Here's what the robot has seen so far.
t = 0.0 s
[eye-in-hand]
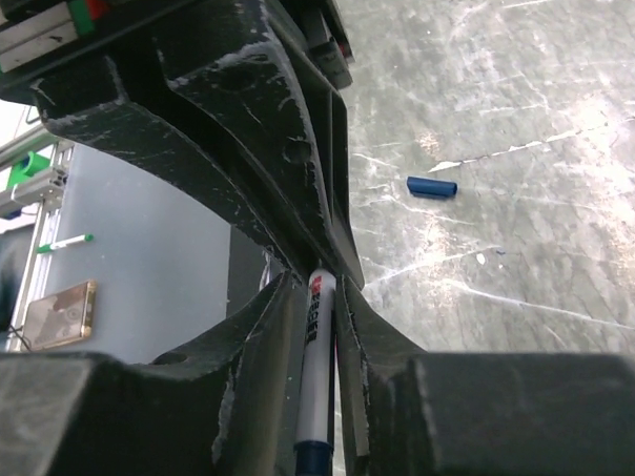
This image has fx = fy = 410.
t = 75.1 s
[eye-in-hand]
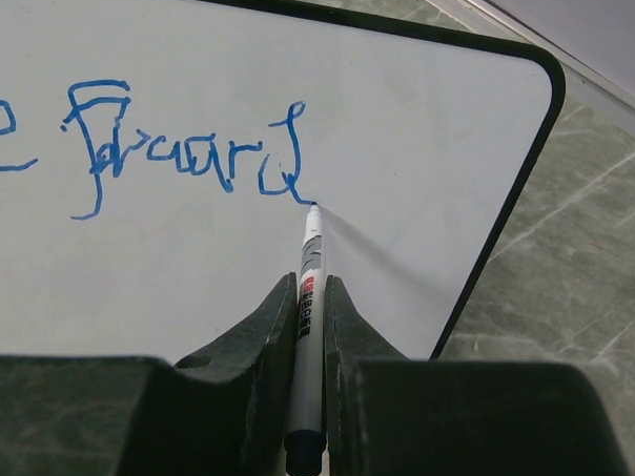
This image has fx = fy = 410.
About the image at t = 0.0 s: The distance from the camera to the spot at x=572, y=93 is 30.9 centimeters.
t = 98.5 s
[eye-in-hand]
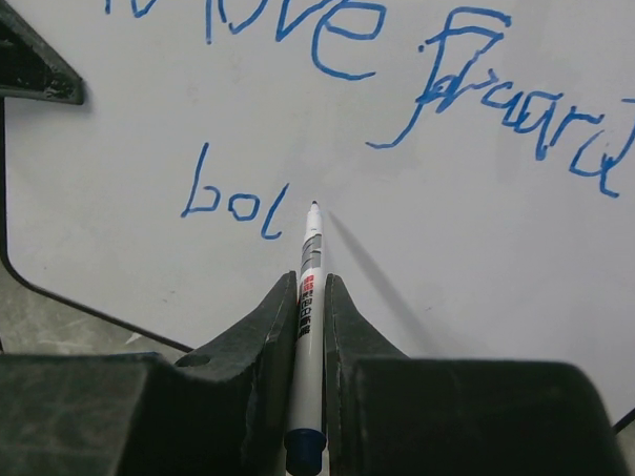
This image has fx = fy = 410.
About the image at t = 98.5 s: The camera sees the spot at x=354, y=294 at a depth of 25.1 centimeters.
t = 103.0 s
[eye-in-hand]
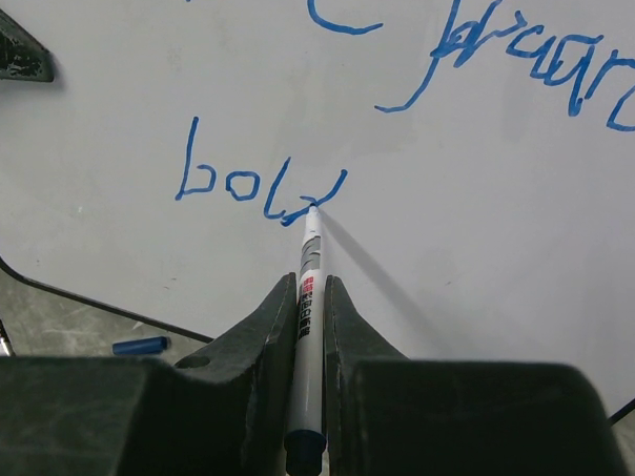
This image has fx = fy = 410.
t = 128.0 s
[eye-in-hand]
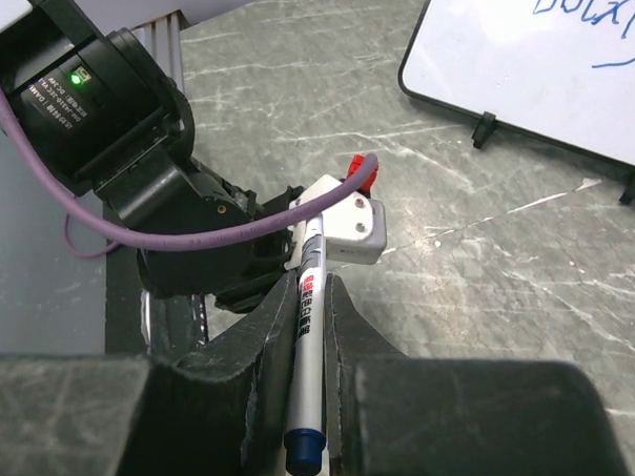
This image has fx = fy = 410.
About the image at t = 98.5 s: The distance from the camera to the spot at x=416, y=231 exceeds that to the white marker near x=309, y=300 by 8.9 centimeters.
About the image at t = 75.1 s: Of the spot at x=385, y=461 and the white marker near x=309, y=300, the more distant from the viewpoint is the white marker near x=309, y=300.
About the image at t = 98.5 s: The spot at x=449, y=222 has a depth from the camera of 22.1 centimeters.
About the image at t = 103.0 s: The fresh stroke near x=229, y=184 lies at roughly 21.4 centimeters from the camera.
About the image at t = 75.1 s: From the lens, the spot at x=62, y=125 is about 19.9 centimeters away.
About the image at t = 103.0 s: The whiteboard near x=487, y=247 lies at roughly 21.5 centimeters from the camera.
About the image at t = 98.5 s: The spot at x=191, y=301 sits 27.3 centimeters from the camera.
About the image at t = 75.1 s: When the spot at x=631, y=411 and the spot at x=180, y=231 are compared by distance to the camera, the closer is the spot at x=180, y=231.
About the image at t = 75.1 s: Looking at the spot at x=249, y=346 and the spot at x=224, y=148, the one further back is the spot at x=224, y=148.
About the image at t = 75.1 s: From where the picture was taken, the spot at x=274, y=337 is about 9.1 centimeters away.
